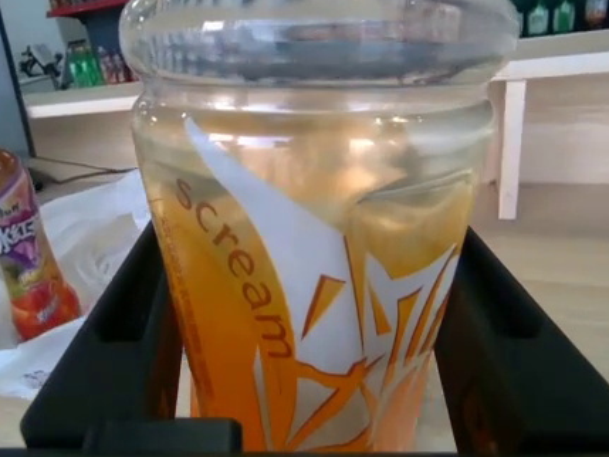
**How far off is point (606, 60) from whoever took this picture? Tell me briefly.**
The camera is 449mm from point (606, 60).

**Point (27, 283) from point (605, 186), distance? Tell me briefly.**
My estimate is 653mm.

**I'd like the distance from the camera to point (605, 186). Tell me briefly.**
Around 583mm.

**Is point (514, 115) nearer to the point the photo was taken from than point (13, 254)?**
nope

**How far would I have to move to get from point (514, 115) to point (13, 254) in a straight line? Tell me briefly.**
I get 515mm.

